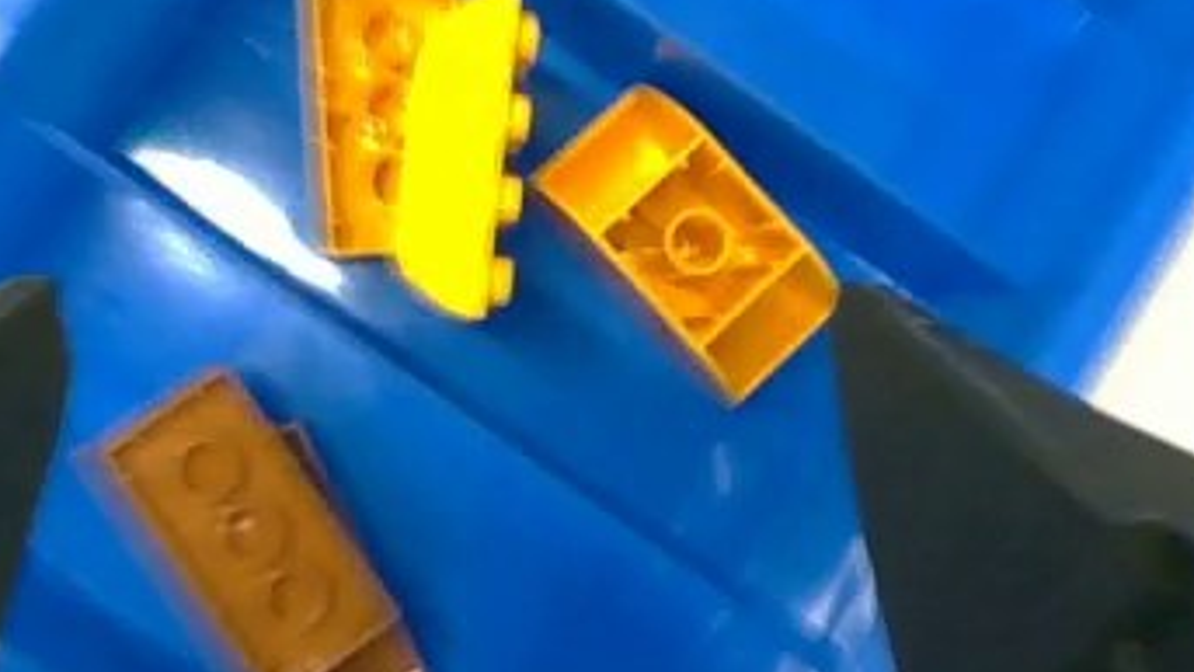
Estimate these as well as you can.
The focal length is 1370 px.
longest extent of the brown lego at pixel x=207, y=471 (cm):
6
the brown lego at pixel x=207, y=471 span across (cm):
3
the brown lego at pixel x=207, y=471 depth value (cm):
28
